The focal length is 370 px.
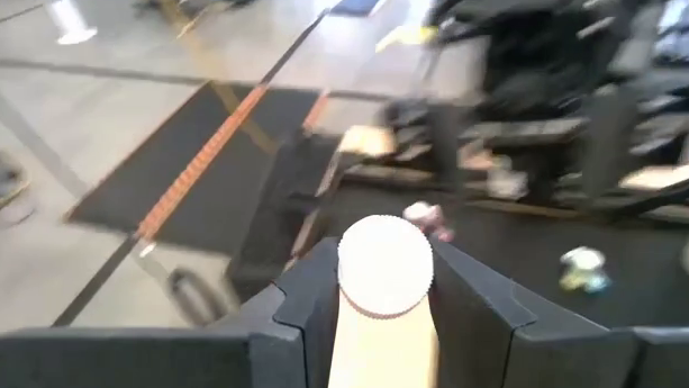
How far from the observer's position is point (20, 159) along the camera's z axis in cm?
229.1

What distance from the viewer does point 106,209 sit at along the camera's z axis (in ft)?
6.305

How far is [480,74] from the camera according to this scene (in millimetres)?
243

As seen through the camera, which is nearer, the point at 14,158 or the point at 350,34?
the point at 14,158

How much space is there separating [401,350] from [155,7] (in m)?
5.071

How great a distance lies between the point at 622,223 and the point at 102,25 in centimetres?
490.8

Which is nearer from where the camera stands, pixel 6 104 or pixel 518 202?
pixel 518 202

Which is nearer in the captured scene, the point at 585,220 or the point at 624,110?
the point at 624,110

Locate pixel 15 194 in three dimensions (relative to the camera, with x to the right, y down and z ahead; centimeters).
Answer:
(-183.5, 0.0, 204.0)

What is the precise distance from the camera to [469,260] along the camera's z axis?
86 mm

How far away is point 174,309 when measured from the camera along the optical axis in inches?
58.26

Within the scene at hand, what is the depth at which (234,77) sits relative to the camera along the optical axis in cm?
293.2

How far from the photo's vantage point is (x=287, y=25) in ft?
12.140

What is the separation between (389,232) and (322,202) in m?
0.553

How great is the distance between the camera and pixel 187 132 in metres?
2.404

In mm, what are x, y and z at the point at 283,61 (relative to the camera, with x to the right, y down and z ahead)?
(-515, -1126, 3099)

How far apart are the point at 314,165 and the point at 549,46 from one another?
0.981m
